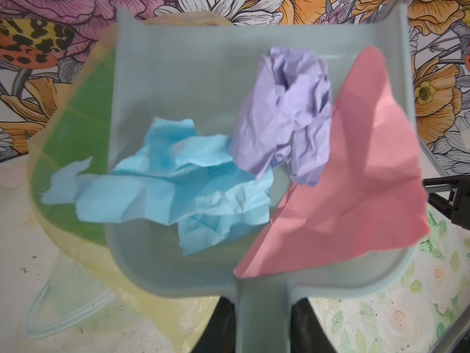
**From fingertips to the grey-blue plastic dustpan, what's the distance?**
10.5 centimetres

